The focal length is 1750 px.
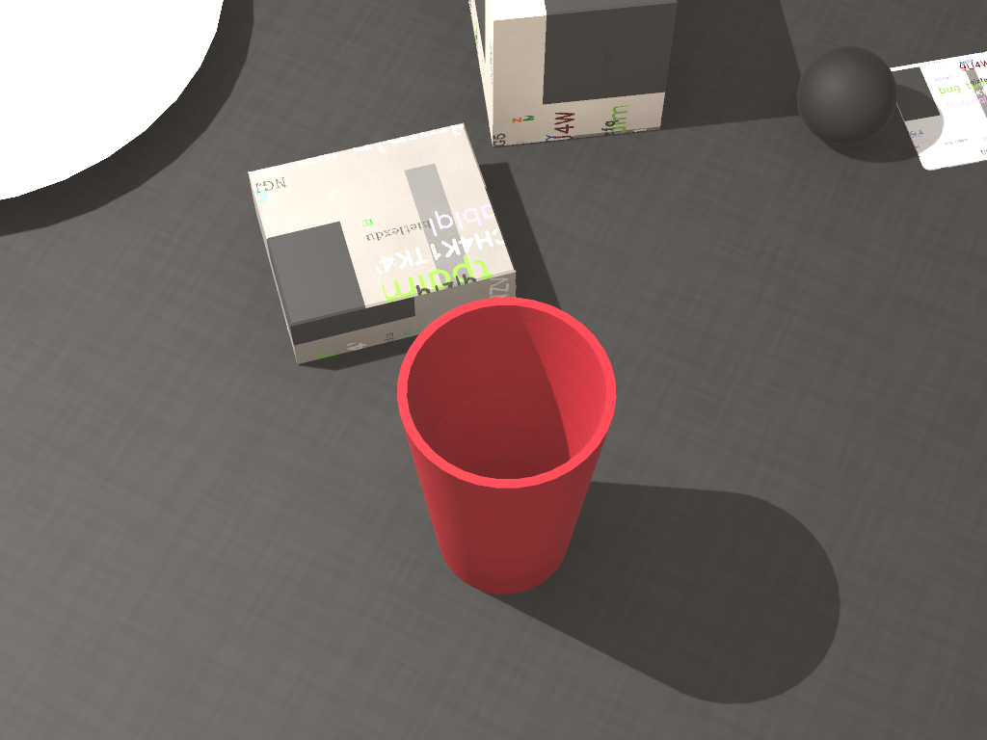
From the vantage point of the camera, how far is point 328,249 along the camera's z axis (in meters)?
0.66

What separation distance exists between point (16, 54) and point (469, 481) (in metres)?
0.33

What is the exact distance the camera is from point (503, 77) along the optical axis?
679 millimetres

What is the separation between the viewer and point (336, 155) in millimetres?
678

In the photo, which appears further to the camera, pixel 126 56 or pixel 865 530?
pixel 126 56

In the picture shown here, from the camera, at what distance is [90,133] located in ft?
2.30

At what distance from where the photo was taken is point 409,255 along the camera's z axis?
0.66 m

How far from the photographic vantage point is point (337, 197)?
0.67 meters

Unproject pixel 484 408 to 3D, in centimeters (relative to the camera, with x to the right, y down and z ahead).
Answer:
(-0.3, 1.3, 59.9)

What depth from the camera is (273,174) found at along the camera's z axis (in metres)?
0.67

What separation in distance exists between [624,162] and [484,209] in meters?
0.08

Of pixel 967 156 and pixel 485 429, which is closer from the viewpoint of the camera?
pixel 485 429

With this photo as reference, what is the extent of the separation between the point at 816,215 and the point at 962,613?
17.4 centimetres

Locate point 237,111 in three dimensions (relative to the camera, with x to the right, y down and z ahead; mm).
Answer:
(-106, -108, 726)

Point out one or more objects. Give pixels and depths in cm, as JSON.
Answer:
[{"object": "cup", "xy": [505, 424], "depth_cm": 60.9}]

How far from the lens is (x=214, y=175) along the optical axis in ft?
2.33

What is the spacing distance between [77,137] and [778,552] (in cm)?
32.2

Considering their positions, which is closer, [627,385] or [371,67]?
[627,385]
